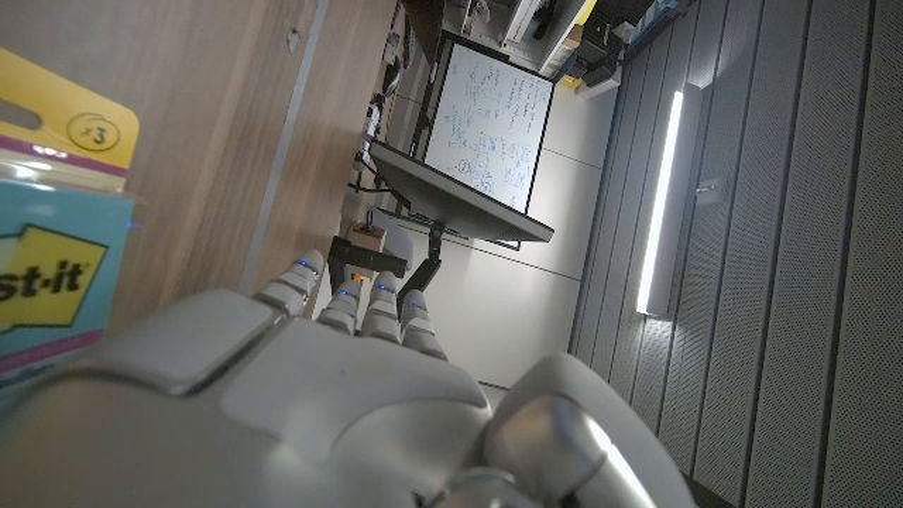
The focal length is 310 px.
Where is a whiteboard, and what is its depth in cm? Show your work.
Pixel: (484, 147)
Edge pixels: (436, 115), (540, 141)
Size in pixels = sqrt((540 - 436)**2 + (141 - 115)**2) = 107 px
True size ~ 70.7 cm
Depth = focal length * true size / size in pixels = 310 * 70.7 / 107 = 204.8 cm
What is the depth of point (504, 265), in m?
2.35
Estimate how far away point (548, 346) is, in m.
2.40
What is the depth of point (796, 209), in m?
1.22
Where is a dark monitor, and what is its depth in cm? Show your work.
Pixel: (446, 199)
Edge pixels: (377, 167), (524, 241)
Size in pixels = sqrt((524 - 377)**2 + (241 - 167)**2) = 165 px
True size ~ 32.4 cm
Depth = focal length * true size / size in pixels = 310 * 32.4 / 165 = 60.9 cm
